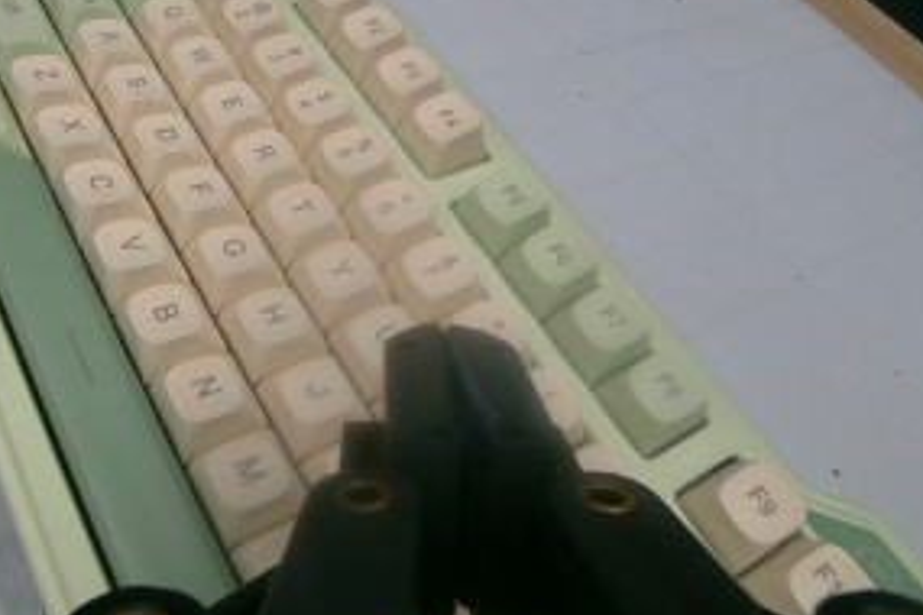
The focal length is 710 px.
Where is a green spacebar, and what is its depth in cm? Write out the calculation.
Pixel: (163, 551)
Edges: (39, 396), (124, 357)
Size in pixels = √((124 − 39)² + (396 − 357)²) = 94 px
Physical size ≈ 1.7 cm
Depth = focal length × physical size ÷ size in pixels = 710 × 1.7 ÷ 94 = 12.8 cm
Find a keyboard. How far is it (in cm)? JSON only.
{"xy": [218, 192], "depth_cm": 15.9}
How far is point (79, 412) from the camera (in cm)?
12.8
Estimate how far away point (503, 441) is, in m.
0.078
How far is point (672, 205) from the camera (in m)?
0.239
